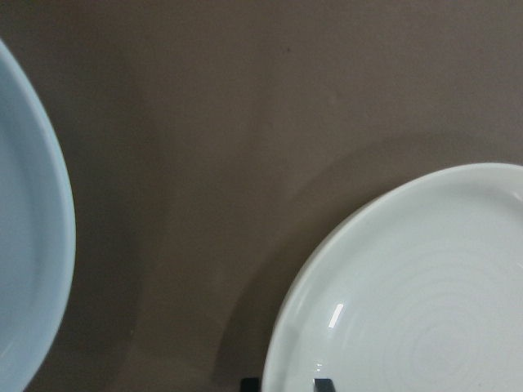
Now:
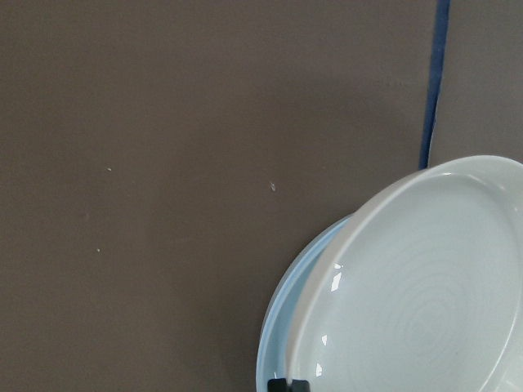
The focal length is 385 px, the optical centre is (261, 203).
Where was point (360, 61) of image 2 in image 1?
out of view
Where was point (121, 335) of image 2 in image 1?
out of view
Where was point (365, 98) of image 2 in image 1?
out of view
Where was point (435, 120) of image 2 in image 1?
out of view
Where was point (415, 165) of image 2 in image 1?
out of view
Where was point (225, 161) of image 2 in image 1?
out of view
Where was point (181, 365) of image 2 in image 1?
out of view
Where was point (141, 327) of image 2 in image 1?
out of view
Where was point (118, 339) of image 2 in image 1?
out of view
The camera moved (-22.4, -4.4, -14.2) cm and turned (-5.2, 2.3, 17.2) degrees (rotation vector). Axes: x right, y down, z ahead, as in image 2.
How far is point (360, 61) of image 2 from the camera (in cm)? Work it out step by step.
In image 1: out of view, so can't triangulate
Depth by eye ≈ 21.3 cm
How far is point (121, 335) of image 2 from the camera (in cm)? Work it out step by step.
In image 1: out of view, so can't triangulate
Depth by eye ≈ 19.5 cm
